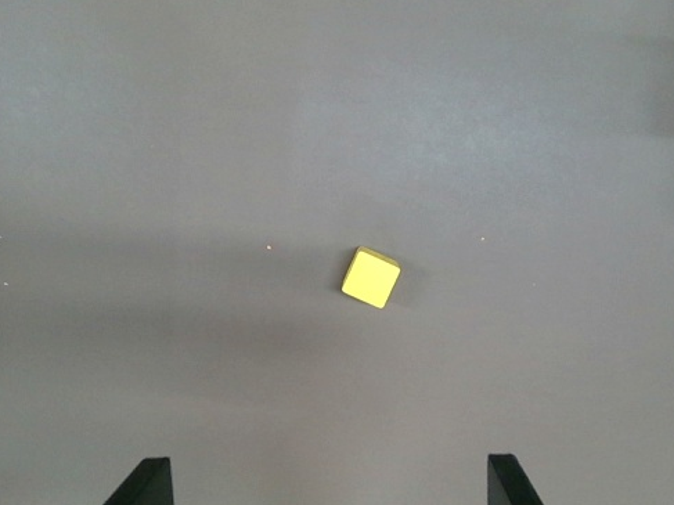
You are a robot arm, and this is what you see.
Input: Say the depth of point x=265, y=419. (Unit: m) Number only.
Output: 0.656
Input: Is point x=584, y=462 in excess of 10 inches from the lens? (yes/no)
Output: Yes.
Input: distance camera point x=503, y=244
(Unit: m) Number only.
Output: 0.607
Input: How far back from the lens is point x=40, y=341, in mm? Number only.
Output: 659
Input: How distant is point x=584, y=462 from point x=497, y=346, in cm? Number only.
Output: 19.1
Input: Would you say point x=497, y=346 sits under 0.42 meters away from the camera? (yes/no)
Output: No.
